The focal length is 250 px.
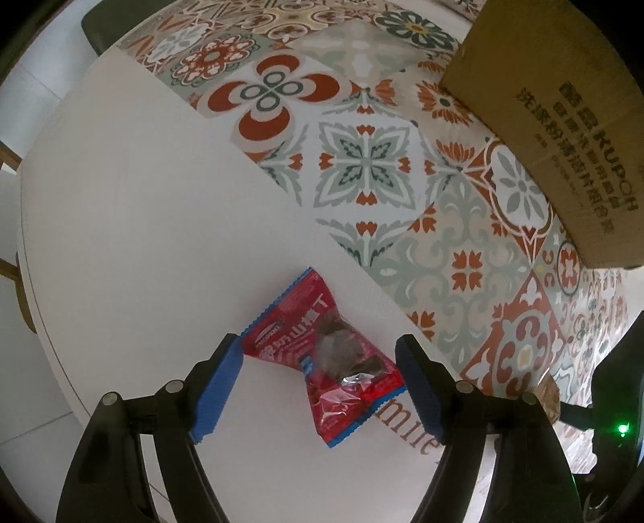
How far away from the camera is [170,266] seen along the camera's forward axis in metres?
0.137

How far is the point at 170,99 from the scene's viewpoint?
5.71 inches

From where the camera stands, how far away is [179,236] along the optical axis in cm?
13.8

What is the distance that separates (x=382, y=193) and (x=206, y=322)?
5.17 inches

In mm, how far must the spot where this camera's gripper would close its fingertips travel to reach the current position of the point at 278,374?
33

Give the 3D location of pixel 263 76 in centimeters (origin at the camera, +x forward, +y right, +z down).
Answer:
(14.6, -4.4, -15.5)

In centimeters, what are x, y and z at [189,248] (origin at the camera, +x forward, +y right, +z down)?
(13.8, -8.0, -1.6)

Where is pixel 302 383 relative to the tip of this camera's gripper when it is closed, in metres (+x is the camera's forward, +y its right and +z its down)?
(0.003, -0.009, 0.029)

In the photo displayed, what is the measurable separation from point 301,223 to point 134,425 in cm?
12.9

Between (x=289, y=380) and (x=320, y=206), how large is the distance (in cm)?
10.2

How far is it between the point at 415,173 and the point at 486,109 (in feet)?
0.317

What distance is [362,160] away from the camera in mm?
141

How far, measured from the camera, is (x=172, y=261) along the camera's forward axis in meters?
0.137

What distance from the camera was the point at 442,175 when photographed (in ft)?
0.465

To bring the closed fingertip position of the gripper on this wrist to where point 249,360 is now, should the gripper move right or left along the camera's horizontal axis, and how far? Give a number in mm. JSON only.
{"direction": "left", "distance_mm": 40}

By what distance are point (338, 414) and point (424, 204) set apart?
0.423 feet

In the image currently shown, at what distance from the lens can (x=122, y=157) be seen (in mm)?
142

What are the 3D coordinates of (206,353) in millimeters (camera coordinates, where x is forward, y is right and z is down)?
(134, -68, 48)

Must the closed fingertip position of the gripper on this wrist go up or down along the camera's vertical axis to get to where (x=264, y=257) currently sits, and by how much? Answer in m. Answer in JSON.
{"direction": "up", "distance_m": 0.044}

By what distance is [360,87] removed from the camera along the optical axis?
0.478 feet

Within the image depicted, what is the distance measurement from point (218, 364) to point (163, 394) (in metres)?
0.026

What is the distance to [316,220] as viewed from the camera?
0.139m
